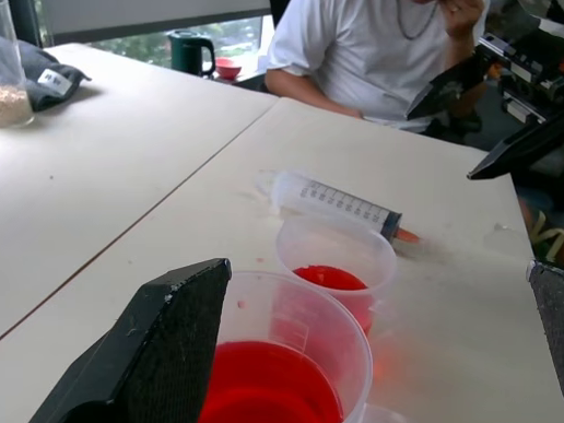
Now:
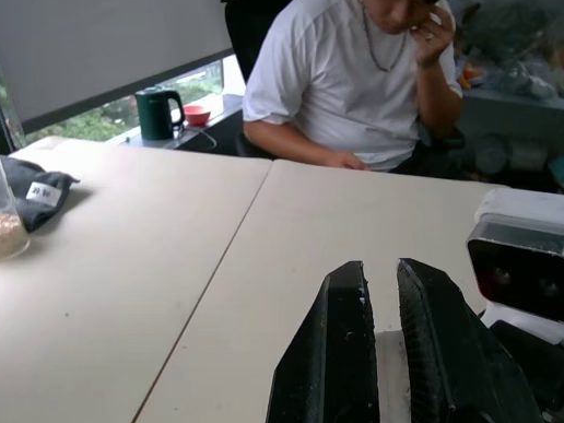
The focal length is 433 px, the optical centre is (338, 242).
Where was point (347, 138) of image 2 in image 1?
[363, 101]
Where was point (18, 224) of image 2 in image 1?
[24, 98]
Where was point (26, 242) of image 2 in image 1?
[30, 117]
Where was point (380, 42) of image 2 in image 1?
[409, 9]
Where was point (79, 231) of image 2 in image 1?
[81, 119]
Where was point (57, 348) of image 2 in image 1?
[36, 198]
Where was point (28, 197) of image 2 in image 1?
[40, 81]
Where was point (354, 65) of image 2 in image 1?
[380, 27]
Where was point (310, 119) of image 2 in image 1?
[331, 77]
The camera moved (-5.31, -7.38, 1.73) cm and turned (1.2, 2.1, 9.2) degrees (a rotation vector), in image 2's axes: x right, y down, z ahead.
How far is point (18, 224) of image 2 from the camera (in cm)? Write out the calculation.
Match in image 1: (24, 98)
Lens distortion: too large to triangulate
Estimated depth ~ 44.2 cm
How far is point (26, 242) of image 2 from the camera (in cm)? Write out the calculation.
Match in image 1: (30, 117)
Lens distortion: too large to triangulate
Estimated depth ~ 45.8 cm
